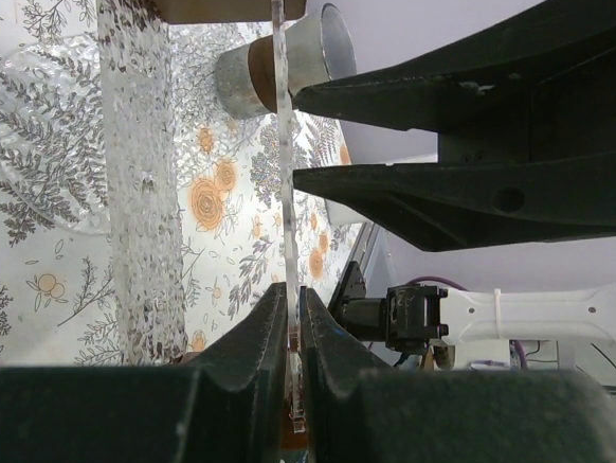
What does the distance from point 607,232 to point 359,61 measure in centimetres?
60.2

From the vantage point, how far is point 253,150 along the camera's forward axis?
43.1 cm

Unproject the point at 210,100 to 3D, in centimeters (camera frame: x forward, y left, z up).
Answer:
(37.3, 8.8, 11.8)

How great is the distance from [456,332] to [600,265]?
384 millimetres

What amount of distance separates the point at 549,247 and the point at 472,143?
2.112ft

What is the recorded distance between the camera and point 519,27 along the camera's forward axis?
5.70 inches

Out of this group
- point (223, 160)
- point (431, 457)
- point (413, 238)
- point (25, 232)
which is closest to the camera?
point (431, 457)

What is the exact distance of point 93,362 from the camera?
0.24 metres

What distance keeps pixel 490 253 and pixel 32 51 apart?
75.8cm

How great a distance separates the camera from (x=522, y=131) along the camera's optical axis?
165 millimetres

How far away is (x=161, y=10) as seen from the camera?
6.89 inches

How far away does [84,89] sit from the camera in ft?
0.85

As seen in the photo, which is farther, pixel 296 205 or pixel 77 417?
pixel 296 205

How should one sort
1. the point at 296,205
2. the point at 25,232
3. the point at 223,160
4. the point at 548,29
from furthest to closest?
the point at 296,205
the point at 223,160
the point at 25,232
the point at 548,29

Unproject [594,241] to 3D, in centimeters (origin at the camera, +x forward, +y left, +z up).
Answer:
(68.9, -47.2, -1.6)

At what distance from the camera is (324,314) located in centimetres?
11.0

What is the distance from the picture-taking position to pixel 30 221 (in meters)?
0.22

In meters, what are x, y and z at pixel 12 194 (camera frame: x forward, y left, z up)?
(0.213, 0.156, 0.020)

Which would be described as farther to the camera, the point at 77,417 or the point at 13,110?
the point at 13,110

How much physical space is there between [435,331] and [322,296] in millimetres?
148

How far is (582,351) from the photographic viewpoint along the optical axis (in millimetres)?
694

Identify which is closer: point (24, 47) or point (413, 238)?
point (413, 238)

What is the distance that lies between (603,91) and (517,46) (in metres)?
0.03
